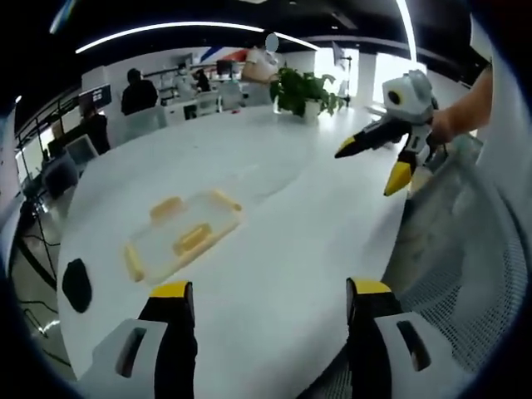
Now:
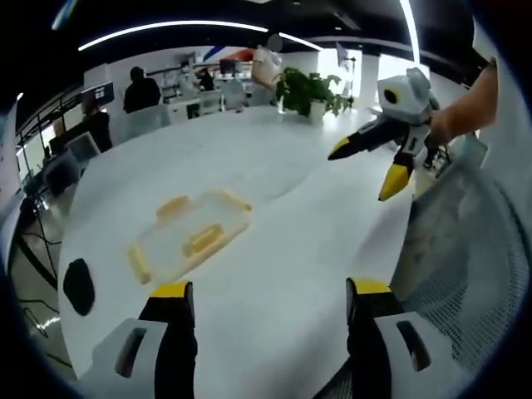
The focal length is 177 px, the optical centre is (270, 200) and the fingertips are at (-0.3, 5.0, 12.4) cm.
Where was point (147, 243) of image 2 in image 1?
[140, 243]
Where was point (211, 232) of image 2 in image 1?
[200, 231]
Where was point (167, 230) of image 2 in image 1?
[159, 230]
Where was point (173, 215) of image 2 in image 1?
[165, 216]
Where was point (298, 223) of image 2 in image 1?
[289, 222]
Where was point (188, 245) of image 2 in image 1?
[178, 244]
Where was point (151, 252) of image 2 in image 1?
[144, 252]
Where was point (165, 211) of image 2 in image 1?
[158, 212]
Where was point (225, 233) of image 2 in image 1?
[214, 232]
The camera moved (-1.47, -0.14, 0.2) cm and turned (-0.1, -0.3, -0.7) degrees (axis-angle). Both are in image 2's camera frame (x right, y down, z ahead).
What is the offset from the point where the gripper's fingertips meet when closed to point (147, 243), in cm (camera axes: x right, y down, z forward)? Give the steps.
In image 1: (140, 243)
Lens distortion: too large to triangulate
Depth ≈ 21.8 cm
Right of the camera ≈ -18.9 cm
Down from the camera ≈ 6.5 cm
From the fingertips = (right, down, depth) - fingertips = (-18.9, 6.5, 21.8) - (-0.3, 5.0, 12.4) = (-18.6, 1.5, 9.4) cm
Between the fingers? no
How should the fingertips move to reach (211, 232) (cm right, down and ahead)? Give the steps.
In image 1: (200, 231)
Lens distortion: too large to triangulate
Depth ≈ 20.6 cm
Right of the camera ≈ -7.2 cm
Down from the camera ≈ 3.9 cm
From the fingertips = (right, down, depth) - fingertips = (-7.2, 3.9, 20.6) - (-0.3, 5.0, 12.4) = (-6.9, -1.1, 8.2) cm
Between the fingers? no
